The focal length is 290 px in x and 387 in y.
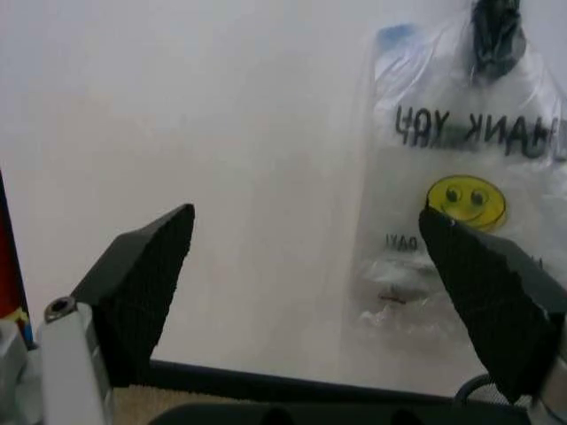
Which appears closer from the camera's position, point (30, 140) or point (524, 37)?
point (524, 37)

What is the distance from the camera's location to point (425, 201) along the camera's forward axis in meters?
0.442

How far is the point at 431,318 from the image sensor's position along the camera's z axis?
1.514 feet

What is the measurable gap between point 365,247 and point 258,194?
7.38 inches

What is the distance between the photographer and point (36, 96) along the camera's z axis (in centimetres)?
47.2

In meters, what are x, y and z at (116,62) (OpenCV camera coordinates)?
(-0.262, -0.180, 0.453)

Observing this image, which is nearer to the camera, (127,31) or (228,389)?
(127,31)

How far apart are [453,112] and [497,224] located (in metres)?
0.146

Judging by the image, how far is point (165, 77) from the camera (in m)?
0.455

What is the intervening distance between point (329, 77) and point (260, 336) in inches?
14.71

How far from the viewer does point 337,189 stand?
484mm

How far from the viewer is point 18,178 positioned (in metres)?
0.509

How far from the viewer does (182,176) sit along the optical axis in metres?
0.492

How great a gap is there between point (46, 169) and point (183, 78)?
0.283 metres

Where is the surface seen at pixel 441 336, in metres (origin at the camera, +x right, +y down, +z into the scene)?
(0.260, 0.149, 0.465)

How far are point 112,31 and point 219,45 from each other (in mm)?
167

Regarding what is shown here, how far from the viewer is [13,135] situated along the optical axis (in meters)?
0.490

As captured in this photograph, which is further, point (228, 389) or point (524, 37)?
point (228, 389)

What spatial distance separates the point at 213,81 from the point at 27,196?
0.382 metres

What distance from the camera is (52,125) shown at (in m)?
0.482

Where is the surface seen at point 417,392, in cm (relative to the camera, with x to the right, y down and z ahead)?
(27.4, 27.0, 57.7)
